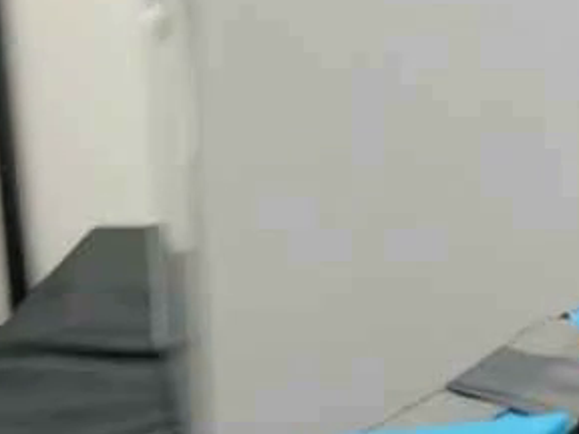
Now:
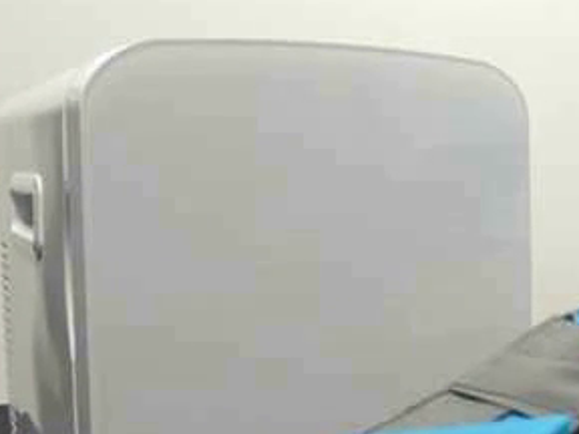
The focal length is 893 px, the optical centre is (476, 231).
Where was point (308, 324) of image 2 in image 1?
[466, 145]
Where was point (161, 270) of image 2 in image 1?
[289, 54]
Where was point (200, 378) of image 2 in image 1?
[330, 197]
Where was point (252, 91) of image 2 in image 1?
out of view
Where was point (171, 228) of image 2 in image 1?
out of view
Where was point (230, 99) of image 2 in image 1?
out of view
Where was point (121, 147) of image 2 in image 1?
out of view
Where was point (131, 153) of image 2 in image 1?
out of view
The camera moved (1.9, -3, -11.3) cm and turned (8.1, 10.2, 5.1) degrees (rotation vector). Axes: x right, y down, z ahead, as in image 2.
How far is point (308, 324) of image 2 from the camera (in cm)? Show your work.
Match in image 1: (466, 145)
Lens distortion: small
Corrected for the turn = (466, 145) rotated by (-8.1, -10.2, -5.1) degrees = (303, 280)
Parallax in y = 280 - 324 = -44 px
Pixels from centre = 280 - 231 = 49 px
Depth = (focal length × move down - pixels from centre × move ahead) / parallax = (893 × (-3) - 49 × (-11.3)) / (-44) = (-2679 - (-553.7)) / (-44) = -2125.3 / (-44) = 48.3 cm
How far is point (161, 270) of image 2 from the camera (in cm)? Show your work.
Match in image 1: (289, 54)
Lens distortion: small
Corrected for the turn = (289, 54) rotated by (-8.1, -10.2, -5.1) degrees = (109, 202)
Parallax in y = 202 - 270 = -68 px
Pixels from centre = 202 - 231 = -29 px
Depth = (focal length × move down - pixels from centre × move ahead) / parallax = (893 × (-3) - (-29) × (-11.3)) / (-68) = (-2679 - 327.7) / (-68) = -3006.7 / (-68) = 44.2 cm
